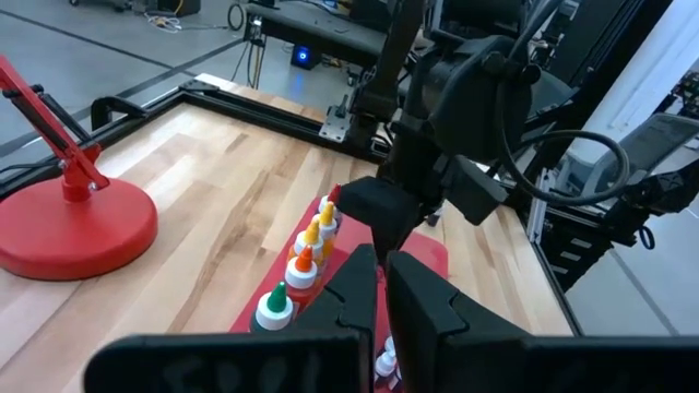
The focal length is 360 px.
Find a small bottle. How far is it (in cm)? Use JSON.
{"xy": [309, 238], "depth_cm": 33.6}
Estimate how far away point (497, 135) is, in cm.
23.0
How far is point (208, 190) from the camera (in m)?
0.510
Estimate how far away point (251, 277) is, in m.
0.409
